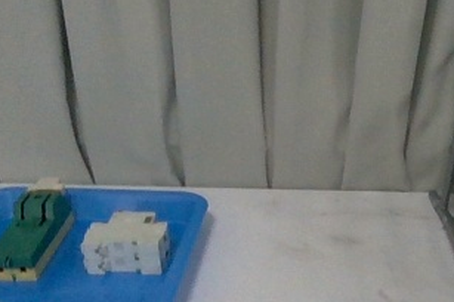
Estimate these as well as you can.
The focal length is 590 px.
Is the green-and-cream switch too wide to grasp if the fingers open to 4.8 inches? Answer yes or no.
Answer:
no
Which way, right or left, should the green-and-cream switch be shifted to be centred horizontally in the image?
Answer:
right
